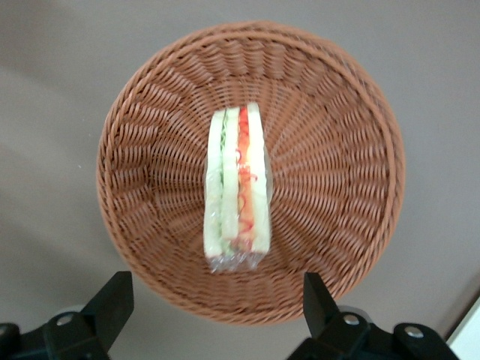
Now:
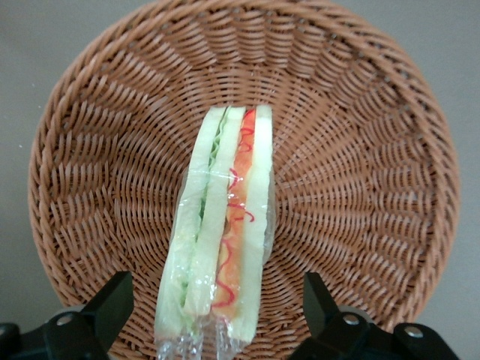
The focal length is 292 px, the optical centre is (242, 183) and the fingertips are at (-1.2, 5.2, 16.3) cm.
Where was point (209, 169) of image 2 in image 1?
[222, 153]
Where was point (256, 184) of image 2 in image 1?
[255, 155]
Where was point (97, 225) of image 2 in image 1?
[145, 213]
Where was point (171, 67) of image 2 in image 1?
[181, 89]
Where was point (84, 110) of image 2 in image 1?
[127, 129]
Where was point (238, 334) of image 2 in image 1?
[258, 248]
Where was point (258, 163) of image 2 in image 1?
[254, 142]
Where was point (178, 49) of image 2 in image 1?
[185, 75]
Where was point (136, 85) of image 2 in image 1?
[159, 105]
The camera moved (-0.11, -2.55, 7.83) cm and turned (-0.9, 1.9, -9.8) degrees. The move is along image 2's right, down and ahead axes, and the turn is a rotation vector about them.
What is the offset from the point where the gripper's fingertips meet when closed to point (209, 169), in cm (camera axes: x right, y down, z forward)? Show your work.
Match in image 1: (222, 153)
Lens distortion: small
Without the rotation = (222, 153) rotated by (0.9, -1.9, 9.8) degrees = (218, 144)
Shift in y = 144 - 169 = -25 px
Pixels from centre = 144 - 183 = -39 px
Depth = (focal length * move down - pixels from centre * move ahead) / shift = (292 * (-2.55) - (-39) * 7.83) / (-25) = (-744.6 - (-305.37)) / (-25) = -439.23 / (-25) = 17.6 cm
Right of the camera = (x - centre x) * depth / focal length = (209 - 242) * 17.6 / 292 = -2.0 cm
Down from the camera = (y - centre y) * depth / focal length = (169 - 183) * 17.6 / 292 = -0.8 cm
Offset = (right, down, depth) - fingertips = (-2.0, -0.8, 17.6) - (-1.2, 5.2, 16.3) = (-0.8, -6.0, 1.3) cm
Is that point where the fingertips would close? no
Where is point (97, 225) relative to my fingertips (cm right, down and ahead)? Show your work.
Match in image 1: (145, 213)
Lens distortion: small
Without the rotation = (145, 213) rotated by (0.9, -1.9, 9.8) degrees = (131, 191)
Shift in x = 131 - 97 = 34 px
Pixels from centre = 131 - 242 = -111 px
Depth = (focal length * move right - pixels from centre * move ahead) / shift = (292 * (-0.11) - (-111) * 7.83) / 34 = (-32.12 - (-869.13)) / 34 = 837.01 / 34 = 24.6 cm
Right of the camera = (x - centre x) * depth / focal length = (97 - 242) * 24.6 / 292 = -12.2 cm
Down from the camera = (y - centre y) * depth / focal length = (225 - 183) * 24.6 / 292 = 3.5 cm
Offset = (right, down, depth) - fingertips = (-12.2, 3.5, 24.6) - (-1.2, 5.2, 16.3) = (-11.0, -1.7, 8.3) cm
Is that point where the fingertips would close? no
